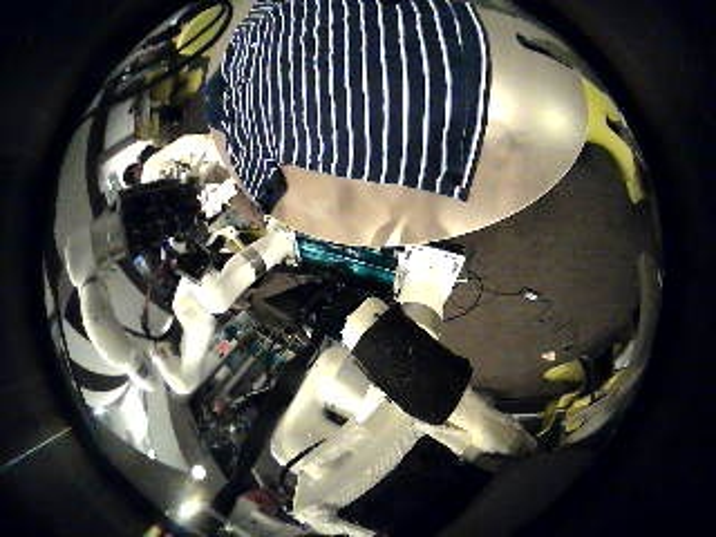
1. Tell me which of the surface at (430,215) and the surface at (218,148) sits nearer to the lens. Answer in a sentence.
The surface at (430,215) is nearer the lens.
2. Between the surface at (227,276) and the surface at (430,215), what's the distance? (Unit: cm) Round it. Tell me briefly.
Just about 46cm.
3. Camera-to-surface at (289,191) range? (Unit: cm) Round it. Tell me briefly.
Maybe 35cm.
4. Could you figure out which of the surface at (227,276) and the surface at (361,151) is farther away? Answer in a sentence.
The more distant is the surface at (227,276).
5. Please tell me the depth of the surface at (347,171) as seen from the camera. (Unit: cm) Round it. Answer in a sentence.
I'd say 26cm.
